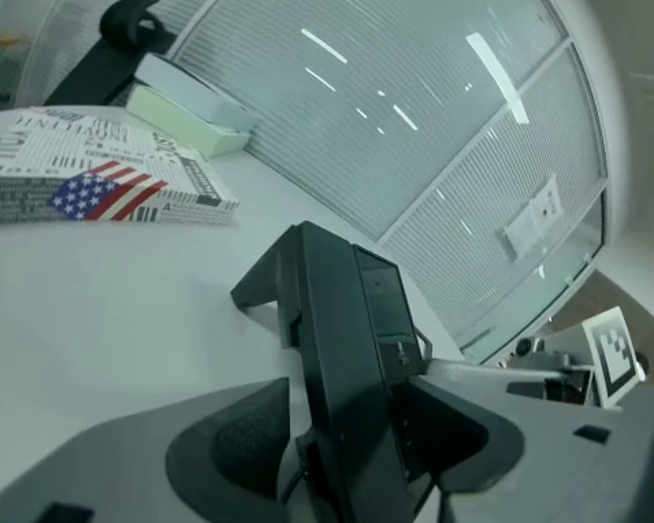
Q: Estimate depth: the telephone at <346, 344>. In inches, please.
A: 3.5 inches
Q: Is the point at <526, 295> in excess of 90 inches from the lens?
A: No
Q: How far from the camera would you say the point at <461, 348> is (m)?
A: 0.701 meters
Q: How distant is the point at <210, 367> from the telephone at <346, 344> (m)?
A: 0.093 meters
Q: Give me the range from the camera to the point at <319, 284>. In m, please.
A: 0.097 meters
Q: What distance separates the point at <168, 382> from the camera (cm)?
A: 9.1 centimeters
